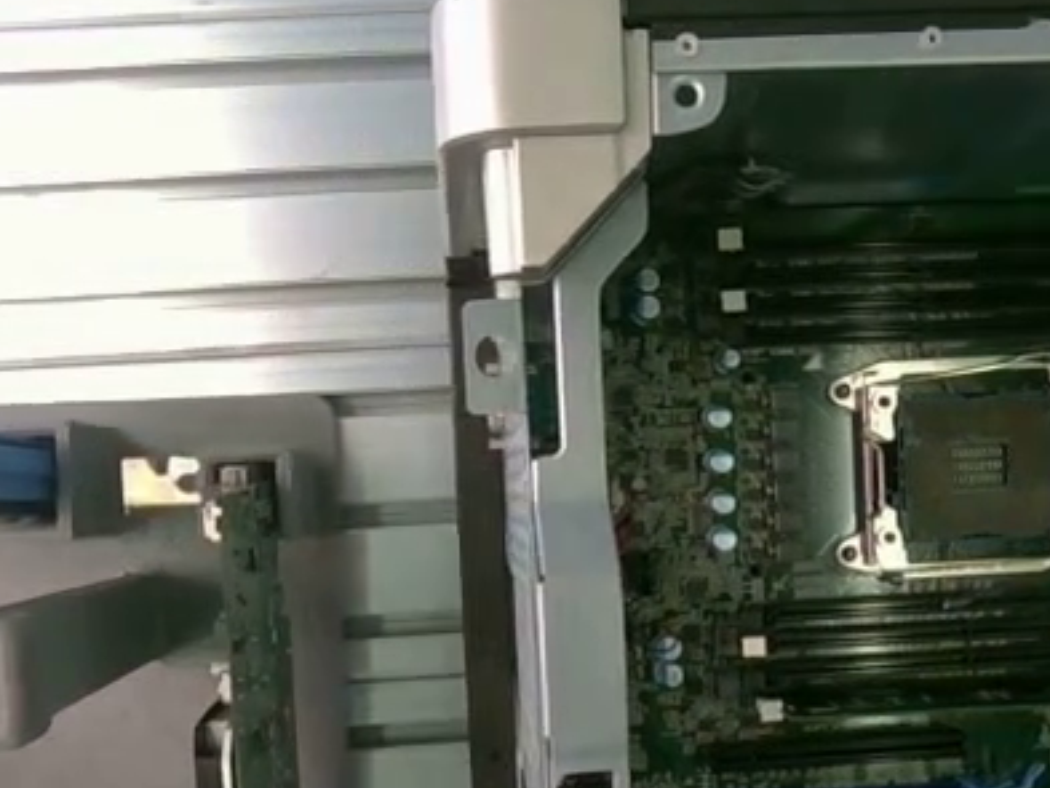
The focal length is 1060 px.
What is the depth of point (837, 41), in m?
0.211
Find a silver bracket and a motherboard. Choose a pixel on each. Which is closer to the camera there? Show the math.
Silver bracket: pixel (492, 332), depth ≈ 22.4 cm
Motherboard: pixel (987, 511), depth ≈ 36.3 cm
Compare the depths: 22.4 < 36.3
Closer: silver bracket
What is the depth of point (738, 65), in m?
0.211
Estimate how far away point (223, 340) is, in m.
0.373
